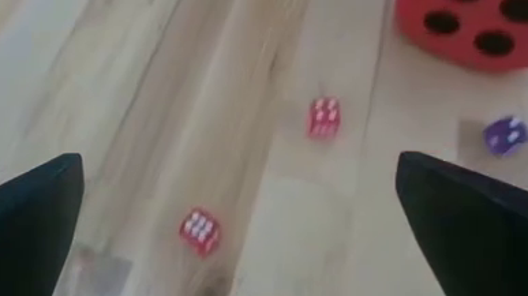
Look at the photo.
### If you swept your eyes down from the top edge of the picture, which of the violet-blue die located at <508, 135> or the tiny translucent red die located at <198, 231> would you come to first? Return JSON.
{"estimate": "the violet-blue die"}

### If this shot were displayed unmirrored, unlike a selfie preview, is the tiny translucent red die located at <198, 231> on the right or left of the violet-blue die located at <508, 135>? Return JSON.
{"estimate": "left"}

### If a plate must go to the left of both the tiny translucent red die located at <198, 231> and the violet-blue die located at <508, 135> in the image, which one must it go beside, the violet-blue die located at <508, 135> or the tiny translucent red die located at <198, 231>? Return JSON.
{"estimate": "the tiny translucent red die"}

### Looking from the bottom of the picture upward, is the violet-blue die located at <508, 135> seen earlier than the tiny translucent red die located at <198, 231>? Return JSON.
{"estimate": "no"}

